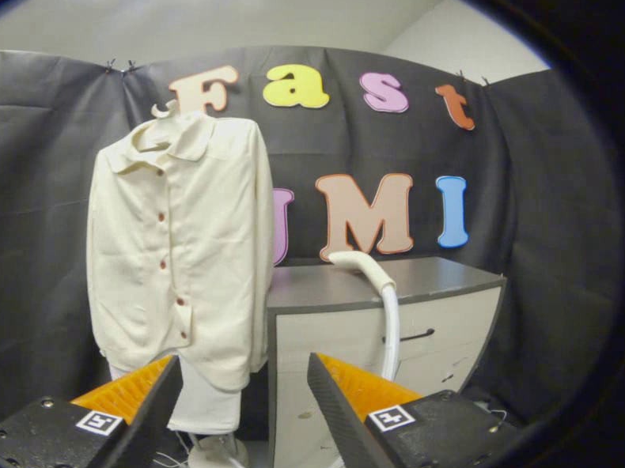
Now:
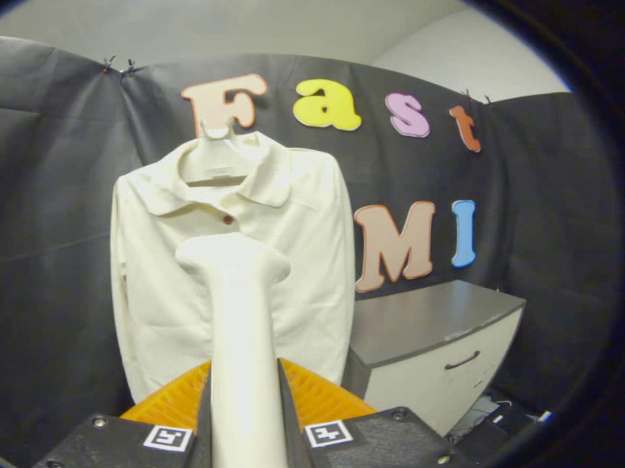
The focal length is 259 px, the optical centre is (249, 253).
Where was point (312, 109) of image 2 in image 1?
[280, 91]
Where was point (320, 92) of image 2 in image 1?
[290, 75]
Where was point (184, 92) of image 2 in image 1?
[171, 85]
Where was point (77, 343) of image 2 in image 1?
[62, 281]
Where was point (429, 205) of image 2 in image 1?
[406, 178]
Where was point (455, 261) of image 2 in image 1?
[442, 240]
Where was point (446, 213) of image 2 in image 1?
[428, 188]
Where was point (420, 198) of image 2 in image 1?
[395, 170]
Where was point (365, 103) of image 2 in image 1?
[337, 83]
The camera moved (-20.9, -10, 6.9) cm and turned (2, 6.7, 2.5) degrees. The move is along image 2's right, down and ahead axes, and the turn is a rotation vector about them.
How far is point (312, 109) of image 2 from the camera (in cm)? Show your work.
In image 1: (280, 91)
Lens distortion: too large to triangulate
Depth by eye ≈ 72.3 cm
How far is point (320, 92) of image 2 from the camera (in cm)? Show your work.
In image 1: (290, 75)
Lens distortion: too large to triangulate
Depth by eye ≈ 71.8 cm
